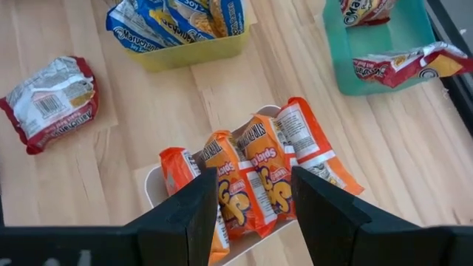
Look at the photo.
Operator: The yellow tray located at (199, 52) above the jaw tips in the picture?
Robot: yes
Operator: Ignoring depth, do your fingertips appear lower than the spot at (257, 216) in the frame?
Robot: no
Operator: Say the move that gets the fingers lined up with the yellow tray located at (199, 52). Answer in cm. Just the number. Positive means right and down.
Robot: -6.6, -4.5
